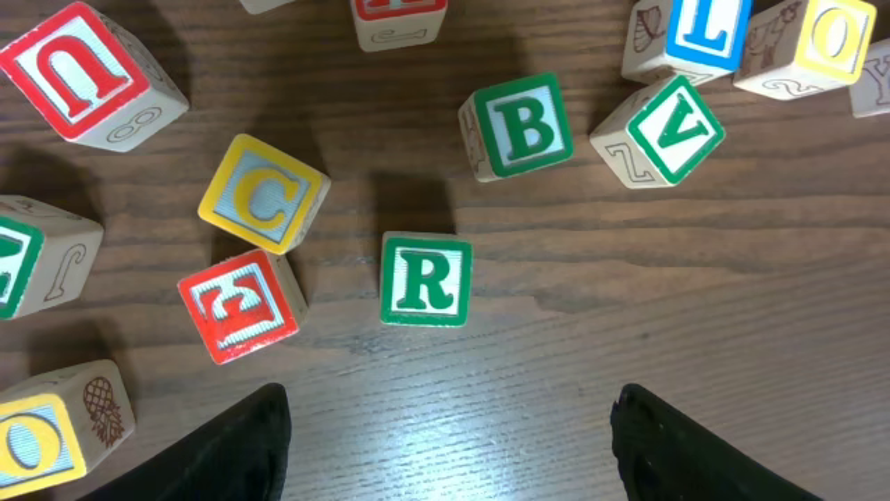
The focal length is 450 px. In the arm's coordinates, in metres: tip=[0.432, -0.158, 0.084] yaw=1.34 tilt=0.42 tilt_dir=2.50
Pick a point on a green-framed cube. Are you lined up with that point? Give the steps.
Green-framed cube: at (427, 258)
Going straight down, the gripper lands at: (407, 318)
Gap right in the image ≈ 0.004 m
Gap up in the image ≈ 0.027 m
Image right, in the arm's axes = (cos(yaw), sin(yaw)) = (cos(1.34), sin(1.34)) = (0.229, 0.973)
Image up, in the arm's axes = (-sin(yaw), cos(yaw)) = (-0.973, 0.229)
Move = gap right × image right + gap up × image up = 0.004 × (0.229, 0.973) + 0.027 × (-0.973, 0.229) = (-0.025, 0.010) m
Goal = tip + move = (0.432, -0.158) + (-0.025, 0.010) = (0.407, -0.148) m
Length of the move = √((-0.025)² + 0.010²) = 0.027 m
Lined up (within 0.02 m)? 0.027 ≥ 0.02, so no
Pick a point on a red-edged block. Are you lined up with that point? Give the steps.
Red-edged block: at (245, 304)
Going straight down, the gripper lands at: (407, 318)
Gap right in the image ≈ -0.054 m
Gap up in the image ≈ 0.012 m
Image right, in the arm's axes = (cos(yaw), sin(yaw)) = (cos(1.34), sin(1.34)) = (0.229, 0.973)
Image up, in the arm's axes = (-sin(yaw), cos(yaw)) = (-0.973, 0.229)
Move = gap right × image right + gap up × image up = -0.054 × (0.229, 0.973) + 0.012 × (-0.973, 0.229) = (-0.024, -0.050) m
Goal = tip + move = (0.432, -0.158) + (-0.024, -0.050) = (0.408, -0.208) m
Length of the move = √((-0.024)² + (-0.050)²) = 0.055 m
Lined up (within 0.02 m)? 0.055 ≥ 0.02, so no
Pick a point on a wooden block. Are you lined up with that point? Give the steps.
Wooden block: at (267, 192)
Going straight down, the gripper lands at: (407, 318)
Gap right in the image ≈ -0.046 m
Gap up in the image ≈ 0.048 m
Image right, in the arm's axes = (cos(yaw), sin(yaw)) = (cos(1.34), sin(1.34)) = (0.229, 0.973)
Image up, in the arm's axes = (-sin(yaw), cos(yaw)) = (-0.973, 0.229)
Move = gap right × image right + gap up × image up = -0.046 × (0.229, 0.973) + 0.048 × (-0.973, 0.229) = (-0.057, -0.034) m
Goal = tip + move = (0.432, -0.158) + (-0.057, -0.034) = (0.375, -0.192) m
Length of the move = √((-0.057)² + (-0.034)²) = 0.066 m
Lined up (within 0.02 m)? 0.066 ≥ 0.02, so no
